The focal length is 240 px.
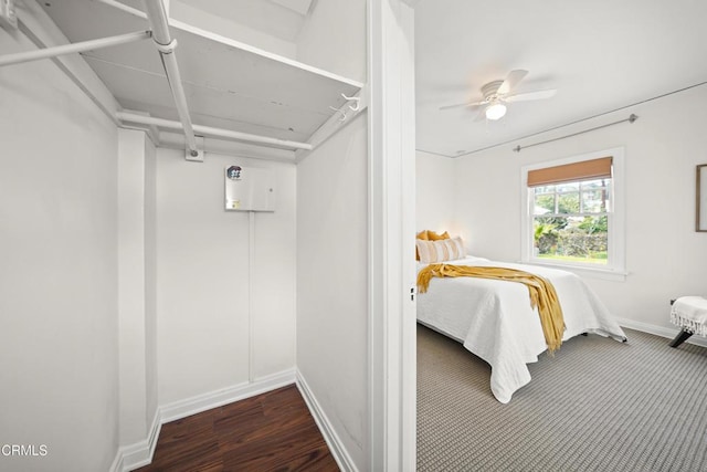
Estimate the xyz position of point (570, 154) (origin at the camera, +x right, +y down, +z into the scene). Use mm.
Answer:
(2966, -1117, 3301)

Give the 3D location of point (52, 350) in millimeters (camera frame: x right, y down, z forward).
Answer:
(-930, 355, 747)

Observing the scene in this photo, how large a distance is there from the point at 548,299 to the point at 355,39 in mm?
2464

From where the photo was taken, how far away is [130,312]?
122 centimetres

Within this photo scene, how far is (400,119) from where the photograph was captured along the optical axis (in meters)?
0.92

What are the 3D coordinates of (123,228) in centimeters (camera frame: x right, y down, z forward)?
(-114, -4, 120)

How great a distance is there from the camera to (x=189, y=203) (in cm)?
154

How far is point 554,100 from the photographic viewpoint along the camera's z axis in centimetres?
264

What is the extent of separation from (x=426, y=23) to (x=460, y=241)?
2858mm

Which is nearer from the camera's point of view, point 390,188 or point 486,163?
point 390,188

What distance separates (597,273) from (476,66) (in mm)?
3012

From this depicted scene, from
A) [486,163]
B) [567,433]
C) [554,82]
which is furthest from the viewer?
[486,163]

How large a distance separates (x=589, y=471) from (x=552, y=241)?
126 inches

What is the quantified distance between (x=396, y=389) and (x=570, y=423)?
1.40 metres

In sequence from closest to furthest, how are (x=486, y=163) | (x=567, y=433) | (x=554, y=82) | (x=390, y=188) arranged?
(x=390, y=188), (x=567, y=433), (x=554, y=82), (x=486, y=163)

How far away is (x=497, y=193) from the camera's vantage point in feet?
13.4

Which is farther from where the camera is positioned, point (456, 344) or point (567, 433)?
point (456, 344)

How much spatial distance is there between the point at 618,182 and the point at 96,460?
4.89 metres

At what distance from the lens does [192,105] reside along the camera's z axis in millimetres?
1266

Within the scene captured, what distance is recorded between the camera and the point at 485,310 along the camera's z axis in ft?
6.48

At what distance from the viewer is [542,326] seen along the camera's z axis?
2.03m

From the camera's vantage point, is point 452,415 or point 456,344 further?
point 456,344

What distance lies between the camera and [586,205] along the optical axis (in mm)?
3270
